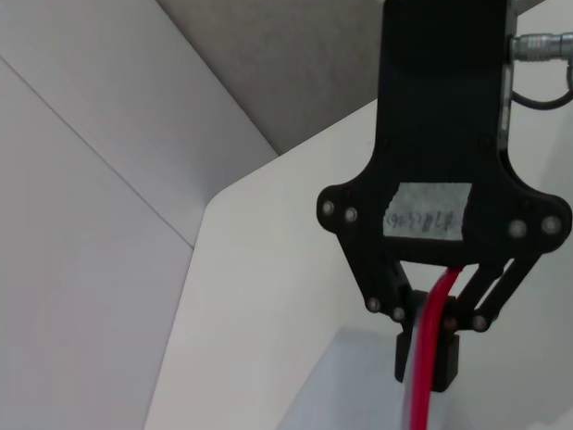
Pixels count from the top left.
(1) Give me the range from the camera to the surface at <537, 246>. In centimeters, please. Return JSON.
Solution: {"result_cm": 15.2}
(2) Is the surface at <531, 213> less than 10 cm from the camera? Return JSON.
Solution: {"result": false}
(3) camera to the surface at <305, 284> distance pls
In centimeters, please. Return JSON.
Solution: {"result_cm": 40.2}
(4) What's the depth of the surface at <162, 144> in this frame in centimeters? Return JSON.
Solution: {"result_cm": 59.1}
